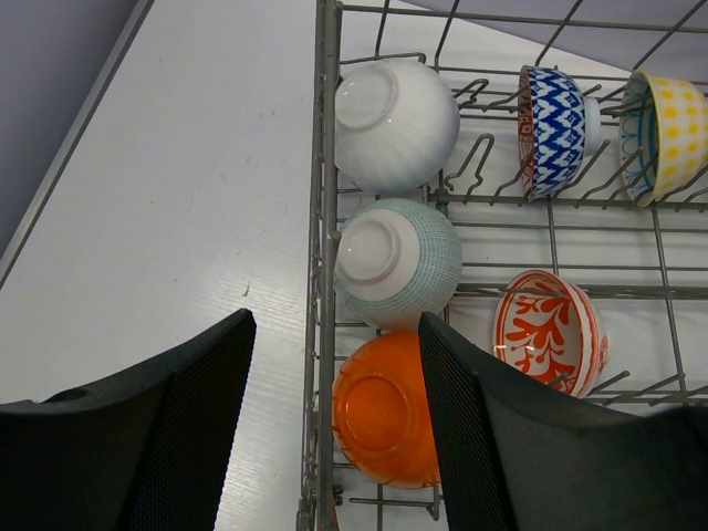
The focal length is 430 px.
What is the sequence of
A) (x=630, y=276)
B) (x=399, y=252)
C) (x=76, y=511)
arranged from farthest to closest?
(x=630, y=276) > (x=399, y=252) > (x=76, y=511)

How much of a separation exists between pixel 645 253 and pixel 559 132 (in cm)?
19.8

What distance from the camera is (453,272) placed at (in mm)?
318

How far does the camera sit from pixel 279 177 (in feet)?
1.47

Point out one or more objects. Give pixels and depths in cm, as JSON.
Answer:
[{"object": "orange bowl", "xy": [382, 415], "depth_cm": 28.9}]

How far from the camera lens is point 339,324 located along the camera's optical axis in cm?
39.5

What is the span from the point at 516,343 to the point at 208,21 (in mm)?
477

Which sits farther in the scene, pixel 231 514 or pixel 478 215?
pixel 478 215

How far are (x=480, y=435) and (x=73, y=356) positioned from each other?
1.391ft

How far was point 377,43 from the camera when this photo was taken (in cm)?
47.3

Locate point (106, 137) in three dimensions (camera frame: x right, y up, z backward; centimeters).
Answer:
(-25.7, 13.7, -44.9)

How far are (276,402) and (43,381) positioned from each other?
0.21m

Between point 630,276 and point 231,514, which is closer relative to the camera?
point 231,514

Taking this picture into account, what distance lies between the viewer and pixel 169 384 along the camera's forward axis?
0.275 ft

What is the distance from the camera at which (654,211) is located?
442 mm

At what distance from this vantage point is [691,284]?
1.432 feet

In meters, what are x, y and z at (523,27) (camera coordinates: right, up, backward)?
(0.200, 0.281, -0.498)

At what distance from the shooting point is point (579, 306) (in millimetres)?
310
